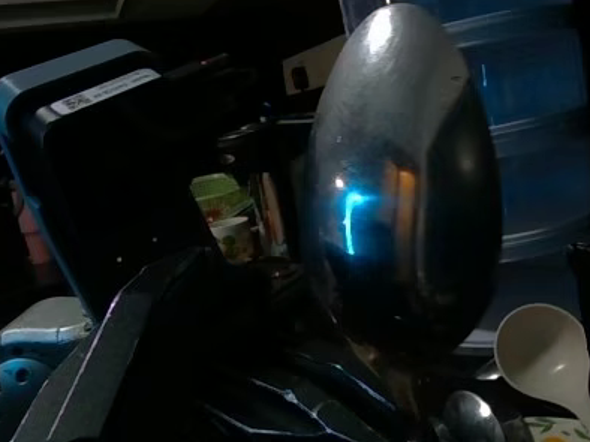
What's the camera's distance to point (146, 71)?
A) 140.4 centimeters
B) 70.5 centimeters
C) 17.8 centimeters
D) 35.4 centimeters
C) 17.8 centimeters
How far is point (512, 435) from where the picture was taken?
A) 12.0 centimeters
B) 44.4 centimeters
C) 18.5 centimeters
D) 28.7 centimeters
B) 44.4 centimeters
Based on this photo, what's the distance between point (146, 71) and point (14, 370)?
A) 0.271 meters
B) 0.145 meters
B) 0.145 meters
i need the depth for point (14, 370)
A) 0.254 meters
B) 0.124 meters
A) 0.254 meters
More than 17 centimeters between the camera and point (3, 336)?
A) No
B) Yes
B) Yes
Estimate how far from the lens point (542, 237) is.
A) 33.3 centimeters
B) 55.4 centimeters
B) 55.4 centimeters
